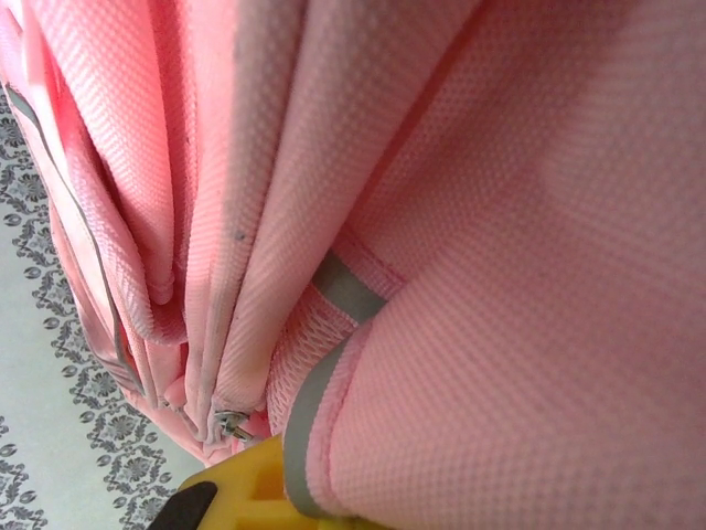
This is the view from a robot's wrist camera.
How far is the surface at (7, 398) from me, looking through this camera?
A: 29.2 cm B: 46.5 cm
B: 46.5 cm

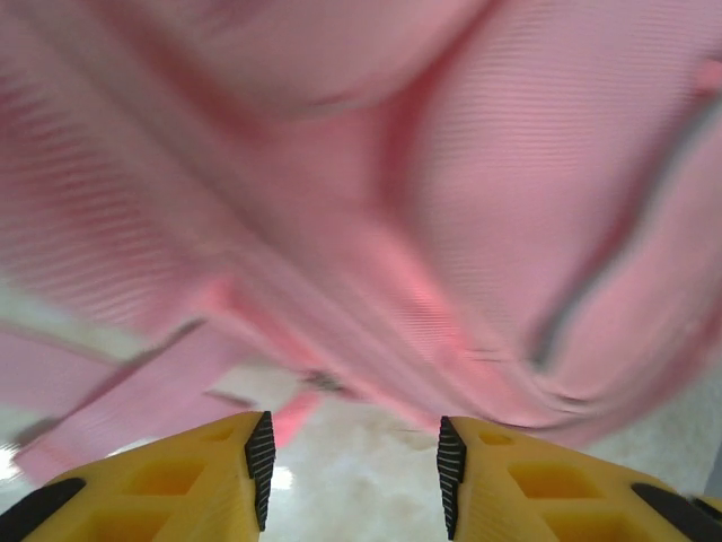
How far is the surface at (649, 426) from me, looking through this camera?
A: 90.3 cm B: 46.9 cm C: 24.4 cm D: 12.7 cm
B: 46.9 cm

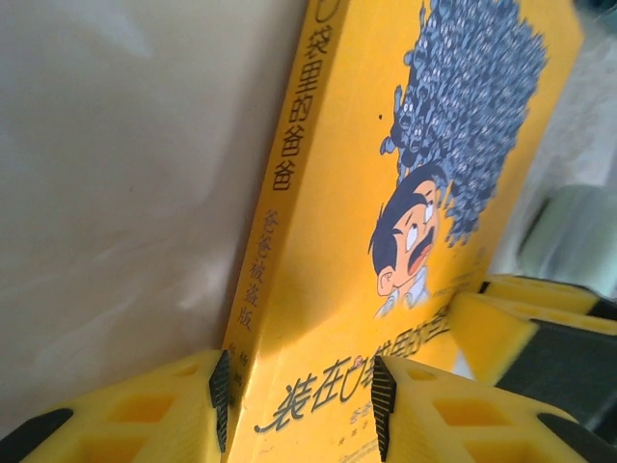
How far is the surface at (612, 272) from me, looking through this camera?
A: 5.7 cm B: 11.7 cm C: 24.4 cm D: 50.6 cm
C: 24.4 cm

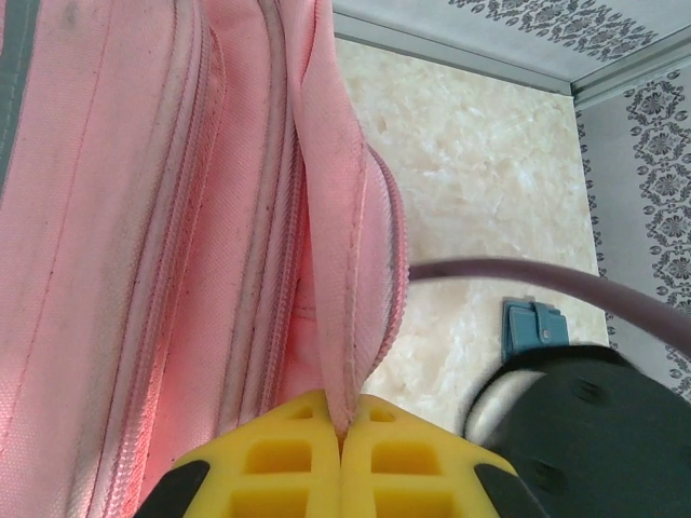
How far is the surface at (253, 223) from me, looking through this camera?
A: 45.5 cm B: 11.3 cm C: 18.0 cm D: 28.6 cm
B: 11.3 cm

